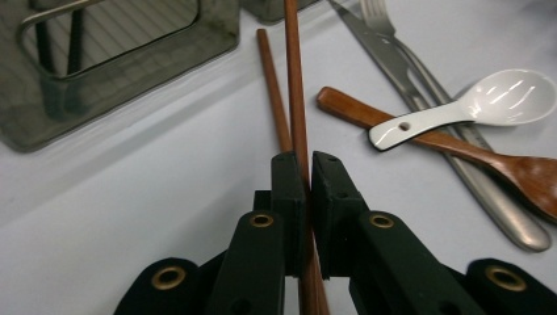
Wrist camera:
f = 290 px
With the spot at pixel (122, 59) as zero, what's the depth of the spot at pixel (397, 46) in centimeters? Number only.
7.3
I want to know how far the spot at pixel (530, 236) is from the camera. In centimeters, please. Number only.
14.7
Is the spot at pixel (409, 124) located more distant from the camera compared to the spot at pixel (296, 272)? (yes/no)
Yes.
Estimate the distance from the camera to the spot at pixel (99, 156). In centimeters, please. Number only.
15.3
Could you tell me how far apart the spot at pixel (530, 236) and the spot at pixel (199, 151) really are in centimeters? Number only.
18.1
